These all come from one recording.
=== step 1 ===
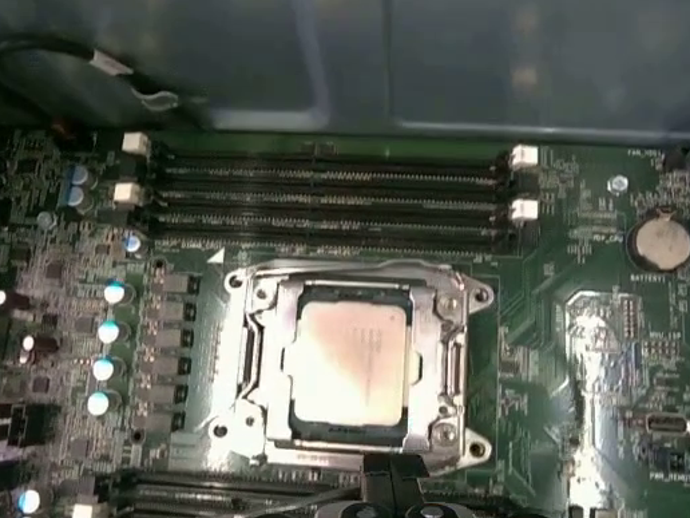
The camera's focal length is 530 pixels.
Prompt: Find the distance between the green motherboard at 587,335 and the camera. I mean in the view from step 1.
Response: Roughly 19.5 centimeters

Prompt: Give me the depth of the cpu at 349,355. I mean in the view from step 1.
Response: Roughly 19.2 centimeters

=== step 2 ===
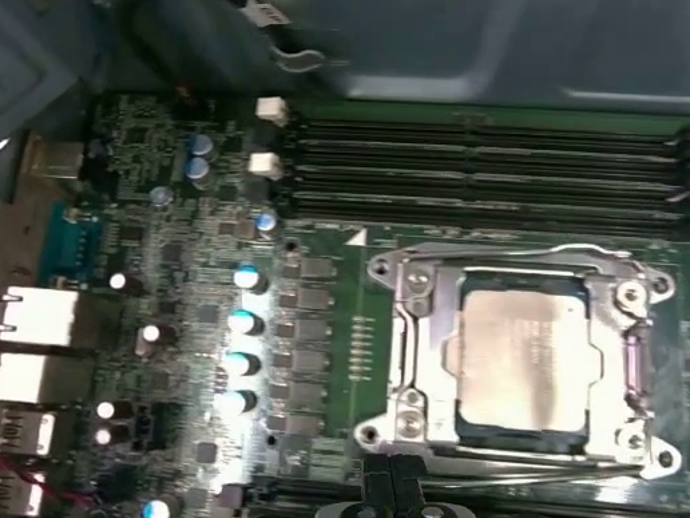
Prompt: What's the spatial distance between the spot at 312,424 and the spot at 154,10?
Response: Roughly 13.7 centimeters

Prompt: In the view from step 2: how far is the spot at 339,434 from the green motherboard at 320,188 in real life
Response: Roughly 8.5 centimeters

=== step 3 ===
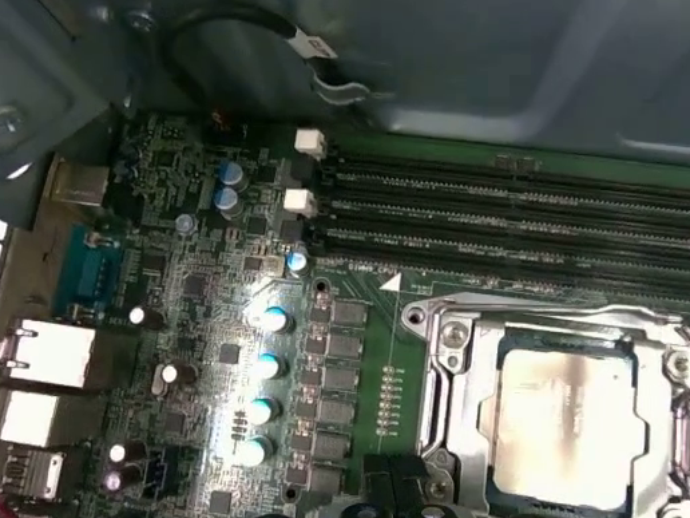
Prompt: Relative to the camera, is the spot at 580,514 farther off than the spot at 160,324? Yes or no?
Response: No

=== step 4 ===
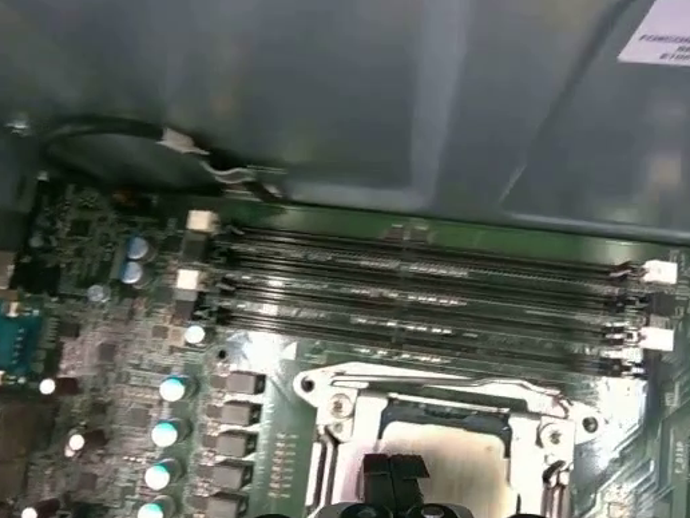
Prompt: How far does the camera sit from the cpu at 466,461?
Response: Roughly 16.6 centimeters

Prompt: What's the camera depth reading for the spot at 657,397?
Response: Roughly 17.0 centimeters

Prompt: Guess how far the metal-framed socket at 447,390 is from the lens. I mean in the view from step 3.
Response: Roughly 16.4 centimeters

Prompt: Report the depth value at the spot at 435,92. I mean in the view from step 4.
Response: Roughly 10.7 centimeters

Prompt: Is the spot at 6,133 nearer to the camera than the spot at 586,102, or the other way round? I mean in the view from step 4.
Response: The spot at 586,102

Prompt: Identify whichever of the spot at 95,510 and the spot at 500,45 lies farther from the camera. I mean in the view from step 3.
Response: The spot at 95,510

